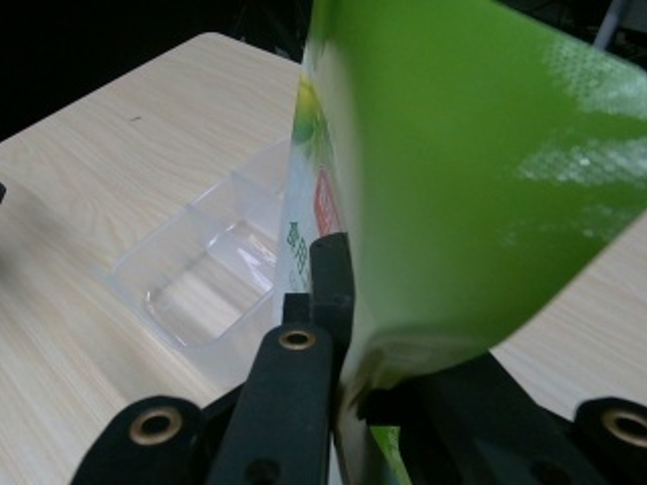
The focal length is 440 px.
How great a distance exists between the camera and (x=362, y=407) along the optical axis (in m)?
0.076

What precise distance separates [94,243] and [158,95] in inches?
10.05

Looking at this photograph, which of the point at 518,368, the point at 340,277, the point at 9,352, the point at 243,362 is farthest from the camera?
the point at 9,352

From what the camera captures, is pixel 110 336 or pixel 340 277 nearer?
pixel 340 277

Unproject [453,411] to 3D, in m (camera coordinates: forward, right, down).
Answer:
(0.061, 0.018, 0.023)

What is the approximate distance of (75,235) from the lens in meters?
0.434

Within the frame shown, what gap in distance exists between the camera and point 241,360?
0.972 feet

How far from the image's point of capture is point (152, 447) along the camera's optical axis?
0.054 metres

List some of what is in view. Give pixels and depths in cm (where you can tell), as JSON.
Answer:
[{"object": "bag", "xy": [466, 190]}, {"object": "tray", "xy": [207, 273], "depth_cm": 39.4}]

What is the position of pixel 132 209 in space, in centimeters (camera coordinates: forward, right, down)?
(45.2, -20.1, -3.5)

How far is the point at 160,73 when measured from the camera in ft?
2.033

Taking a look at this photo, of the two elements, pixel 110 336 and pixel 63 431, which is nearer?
pixel 63 431

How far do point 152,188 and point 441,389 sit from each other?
45.9 centimetres

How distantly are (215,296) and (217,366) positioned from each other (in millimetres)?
104

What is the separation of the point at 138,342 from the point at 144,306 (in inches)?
1.32

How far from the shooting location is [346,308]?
8.2 centimetres

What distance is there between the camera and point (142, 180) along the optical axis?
0.478 m

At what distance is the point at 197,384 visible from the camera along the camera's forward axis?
0.331 m
